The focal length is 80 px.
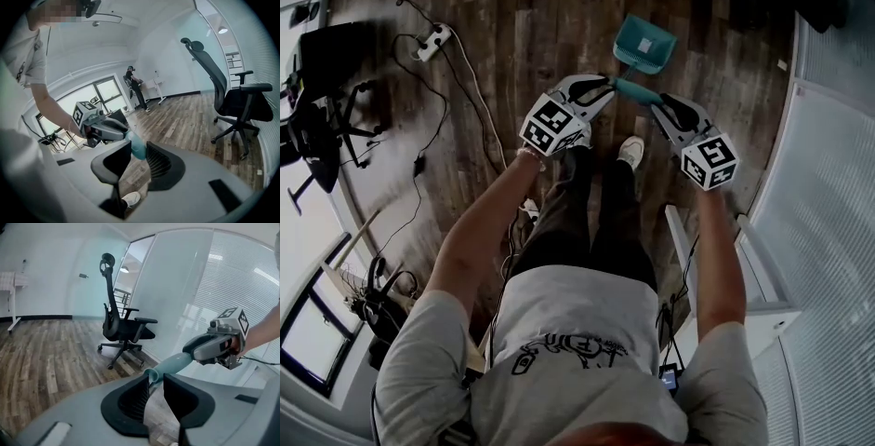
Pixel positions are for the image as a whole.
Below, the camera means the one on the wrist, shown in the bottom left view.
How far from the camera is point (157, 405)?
0.620 meters

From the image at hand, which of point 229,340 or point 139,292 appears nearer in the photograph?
point 229,340

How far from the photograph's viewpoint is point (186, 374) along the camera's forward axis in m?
0.972

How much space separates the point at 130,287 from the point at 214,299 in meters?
2.203

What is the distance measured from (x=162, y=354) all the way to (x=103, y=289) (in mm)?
2086

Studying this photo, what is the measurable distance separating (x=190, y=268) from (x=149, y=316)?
0.952 m

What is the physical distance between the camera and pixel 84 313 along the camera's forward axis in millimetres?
1948

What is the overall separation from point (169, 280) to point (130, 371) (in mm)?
1381

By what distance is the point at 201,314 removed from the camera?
0.805 m

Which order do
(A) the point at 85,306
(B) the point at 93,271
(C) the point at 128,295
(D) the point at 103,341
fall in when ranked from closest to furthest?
1. (D) the point at 103,341
2. (B) the point at 93,271
3. (A) the point at 85,306
4. (C) the point at 128,295

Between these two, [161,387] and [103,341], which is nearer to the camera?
[161,387]

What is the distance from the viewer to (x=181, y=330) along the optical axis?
99.7 cm

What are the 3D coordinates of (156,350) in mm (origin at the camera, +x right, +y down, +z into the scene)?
(262, 265, 1285)

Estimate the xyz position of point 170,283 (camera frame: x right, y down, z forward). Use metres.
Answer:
(0.420, -0.758, 1.032)

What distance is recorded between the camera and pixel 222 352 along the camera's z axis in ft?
0.381

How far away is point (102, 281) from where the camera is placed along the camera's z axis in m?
1.823

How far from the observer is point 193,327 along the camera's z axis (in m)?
0.889
